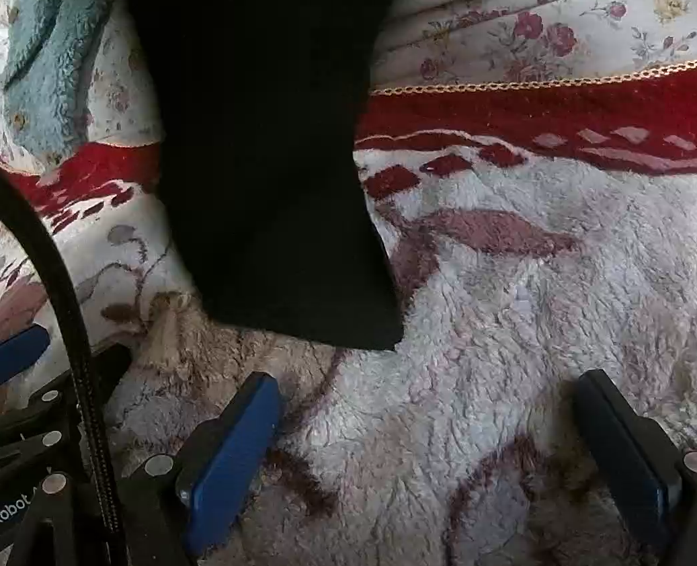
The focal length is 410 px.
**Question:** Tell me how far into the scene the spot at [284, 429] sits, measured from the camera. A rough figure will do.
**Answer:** approx. 0.11 meters

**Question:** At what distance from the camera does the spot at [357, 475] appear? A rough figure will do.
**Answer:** approx. 0.10 meters

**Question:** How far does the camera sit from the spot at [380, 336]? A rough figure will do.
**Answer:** approx. 0.13 meters

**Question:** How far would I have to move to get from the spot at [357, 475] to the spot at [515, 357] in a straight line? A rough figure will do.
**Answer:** approx. 0.06 meters

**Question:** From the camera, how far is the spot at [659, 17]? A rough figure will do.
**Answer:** approx. 0.19 meters

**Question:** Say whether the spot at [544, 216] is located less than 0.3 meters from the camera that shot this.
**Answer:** yes

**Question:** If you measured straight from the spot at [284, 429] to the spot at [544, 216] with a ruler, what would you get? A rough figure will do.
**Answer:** approx. 0.12 meters

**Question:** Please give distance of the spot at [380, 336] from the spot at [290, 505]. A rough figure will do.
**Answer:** approx. 0.06 meters

